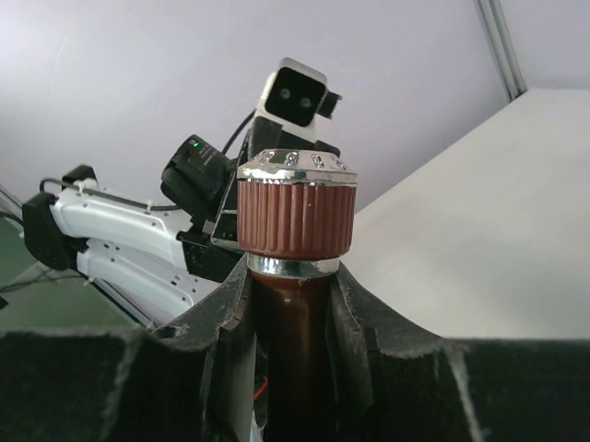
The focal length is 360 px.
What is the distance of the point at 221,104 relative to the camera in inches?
28.26

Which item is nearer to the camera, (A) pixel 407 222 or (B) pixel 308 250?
(B) pixel 308 250

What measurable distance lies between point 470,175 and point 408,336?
0.683 meters

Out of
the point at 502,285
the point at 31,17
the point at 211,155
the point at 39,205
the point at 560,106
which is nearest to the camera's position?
the point at 211,155

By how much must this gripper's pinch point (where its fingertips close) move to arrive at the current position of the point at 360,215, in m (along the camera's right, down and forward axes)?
(0.138, -0.027, 0.633)

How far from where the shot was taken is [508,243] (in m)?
0.504

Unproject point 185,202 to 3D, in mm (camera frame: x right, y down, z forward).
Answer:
(-110, -18, 352)

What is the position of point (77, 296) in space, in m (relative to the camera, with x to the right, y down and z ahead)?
(-0.471, 0.161, 0.763)

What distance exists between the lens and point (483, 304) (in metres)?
0.454

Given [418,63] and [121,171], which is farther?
[418,63]

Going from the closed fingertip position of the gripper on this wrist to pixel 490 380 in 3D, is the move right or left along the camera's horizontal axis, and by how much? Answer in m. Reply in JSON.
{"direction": "right", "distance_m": 0.019}

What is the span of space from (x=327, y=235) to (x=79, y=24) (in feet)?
2.375

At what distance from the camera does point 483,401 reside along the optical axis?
0.102 feet

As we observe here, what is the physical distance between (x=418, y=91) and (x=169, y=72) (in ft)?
1.750

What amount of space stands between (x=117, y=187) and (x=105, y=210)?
344 mm

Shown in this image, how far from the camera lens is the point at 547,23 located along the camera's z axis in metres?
0.678

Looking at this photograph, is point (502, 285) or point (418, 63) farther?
point (418, 63)

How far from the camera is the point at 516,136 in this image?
0.684 meters

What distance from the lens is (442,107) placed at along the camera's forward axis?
2.741ft

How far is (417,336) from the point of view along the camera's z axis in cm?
7.2

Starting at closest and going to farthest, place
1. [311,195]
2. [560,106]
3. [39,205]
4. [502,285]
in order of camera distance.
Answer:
[311,195]
[39,205]
[502,285]
[560,106]

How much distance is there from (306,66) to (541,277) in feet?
1.247

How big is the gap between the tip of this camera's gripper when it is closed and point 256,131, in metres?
0.143

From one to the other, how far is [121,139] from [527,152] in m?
0.756

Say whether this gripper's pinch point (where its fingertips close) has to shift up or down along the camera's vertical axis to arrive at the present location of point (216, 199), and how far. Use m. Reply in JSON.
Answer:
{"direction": "up", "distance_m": 0.037}

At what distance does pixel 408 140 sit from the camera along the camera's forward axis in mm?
845

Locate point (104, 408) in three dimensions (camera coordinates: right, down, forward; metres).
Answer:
(-0.017, 0.016, 0.031)
